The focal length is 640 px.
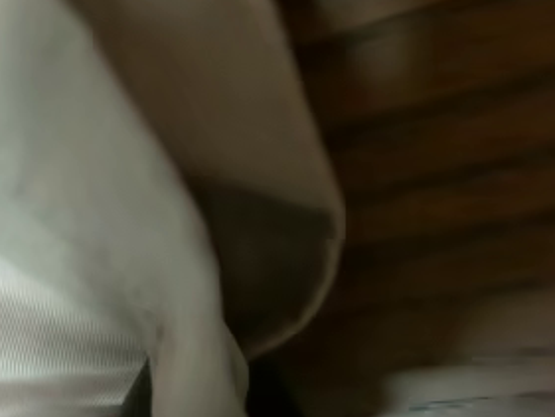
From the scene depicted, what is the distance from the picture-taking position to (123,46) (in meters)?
0.090

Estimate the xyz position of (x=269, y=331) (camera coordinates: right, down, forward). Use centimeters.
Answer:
(-0.2, 1.9, 10.0)

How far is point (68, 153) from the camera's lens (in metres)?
0.095

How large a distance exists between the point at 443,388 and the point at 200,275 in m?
0.039

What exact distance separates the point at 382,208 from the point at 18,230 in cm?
5.7

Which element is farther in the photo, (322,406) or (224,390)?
(322,406)

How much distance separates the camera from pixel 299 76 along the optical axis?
87mm

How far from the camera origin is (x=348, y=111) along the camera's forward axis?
0.087 meters

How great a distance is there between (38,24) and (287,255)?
1.97 inches

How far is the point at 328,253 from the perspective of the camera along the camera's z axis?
0.312 ft

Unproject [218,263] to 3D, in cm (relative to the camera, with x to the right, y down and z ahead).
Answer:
(-0.9, 0.8, 9.9)

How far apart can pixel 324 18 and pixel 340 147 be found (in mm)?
18

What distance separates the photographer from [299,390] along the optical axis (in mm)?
103

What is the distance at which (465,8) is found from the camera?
0.263 ft

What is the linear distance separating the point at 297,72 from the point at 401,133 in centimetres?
1.6

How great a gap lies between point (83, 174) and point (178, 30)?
0.087ft

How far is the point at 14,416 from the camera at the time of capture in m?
0.114

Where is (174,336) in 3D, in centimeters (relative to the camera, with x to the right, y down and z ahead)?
(-1.6, 2.0, 10.0)

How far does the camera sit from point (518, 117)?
0.084 meters
